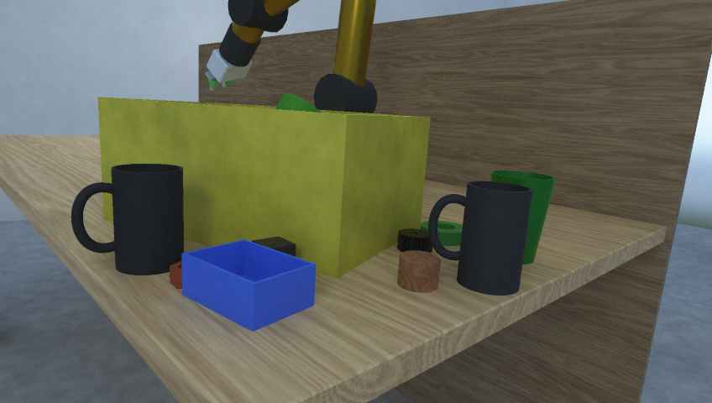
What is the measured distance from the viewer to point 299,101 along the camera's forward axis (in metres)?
0.684

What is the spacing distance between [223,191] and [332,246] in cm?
15.5

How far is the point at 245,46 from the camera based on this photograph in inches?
40.60

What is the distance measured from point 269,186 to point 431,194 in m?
0.575

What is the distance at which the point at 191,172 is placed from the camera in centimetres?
56.1

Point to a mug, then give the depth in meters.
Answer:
[488, 235], 0.459 meters

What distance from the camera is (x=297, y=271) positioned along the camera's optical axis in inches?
15.44

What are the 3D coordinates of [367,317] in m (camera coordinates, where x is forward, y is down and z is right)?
(0.400, 0.101, 0.010)

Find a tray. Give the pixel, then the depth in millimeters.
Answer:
(245, 294), 363 millimeters

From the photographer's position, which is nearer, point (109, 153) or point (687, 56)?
point (109, 153)

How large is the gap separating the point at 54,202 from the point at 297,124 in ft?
1.625

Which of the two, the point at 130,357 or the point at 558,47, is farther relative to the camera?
the point at 130,357

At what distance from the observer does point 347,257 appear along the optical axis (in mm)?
500

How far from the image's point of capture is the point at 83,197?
0.438 m

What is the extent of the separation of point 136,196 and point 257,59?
1.451m

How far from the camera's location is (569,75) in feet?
3.093

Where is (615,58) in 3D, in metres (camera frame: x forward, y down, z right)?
(0.879, -0.272, 0.493)

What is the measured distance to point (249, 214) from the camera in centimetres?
52.9

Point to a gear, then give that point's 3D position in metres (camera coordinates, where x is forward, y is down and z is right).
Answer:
(414,240), at (0.581, 0.049, 0.073)

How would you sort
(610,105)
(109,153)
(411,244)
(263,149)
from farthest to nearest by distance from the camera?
(610,105) → (109,153) → (411,244) → (263,149)
